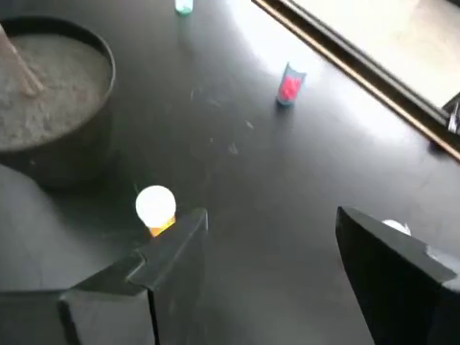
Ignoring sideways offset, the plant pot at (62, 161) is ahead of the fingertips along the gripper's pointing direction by 11 cm.
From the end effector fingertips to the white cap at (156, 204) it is 12 cm.
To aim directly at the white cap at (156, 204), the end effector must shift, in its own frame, down.
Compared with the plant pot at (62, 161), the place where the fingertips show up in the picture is lower.
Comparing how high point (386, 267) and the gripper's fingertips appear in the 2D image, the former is lower.
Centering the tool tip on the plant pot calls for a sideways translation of 14 cm to the left.
